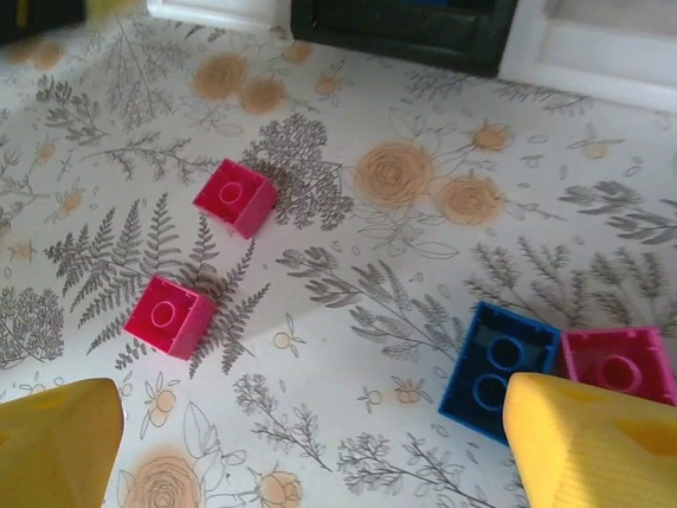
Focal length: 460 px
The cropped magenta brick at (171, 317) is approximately 0.04 m in width.
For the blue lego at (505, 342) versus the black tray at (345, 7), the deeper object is the black tray.
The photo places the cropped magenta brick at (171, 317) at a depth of 0.23 m.
